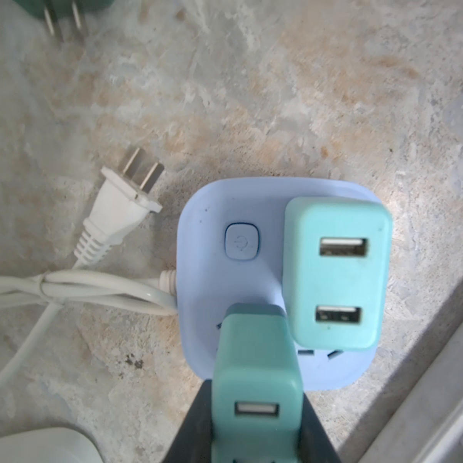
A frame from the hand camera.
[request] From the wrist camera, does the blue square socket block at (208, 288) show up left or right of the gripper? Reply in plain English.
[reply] To grasp the blue square socket block at (208, 288), the jaws have to slide left.
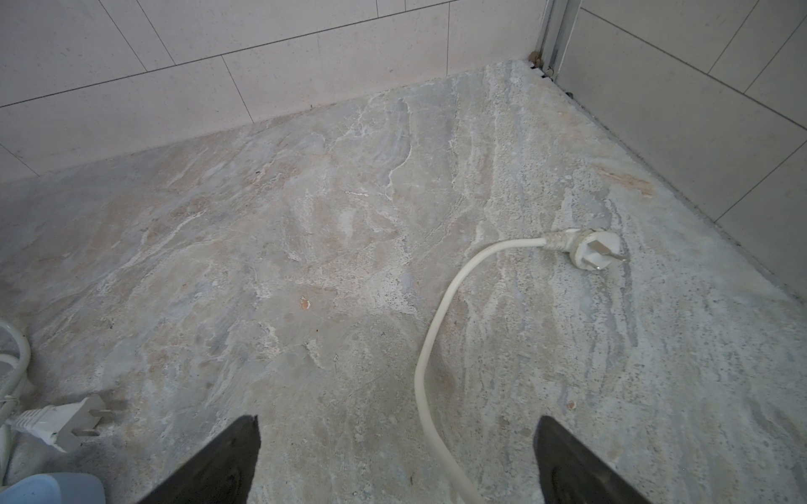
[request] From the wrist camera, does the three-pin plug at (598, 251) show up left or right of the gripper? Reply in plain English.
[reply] To grasp the three-pin plug at (598, 251), the jaws have to slide right.
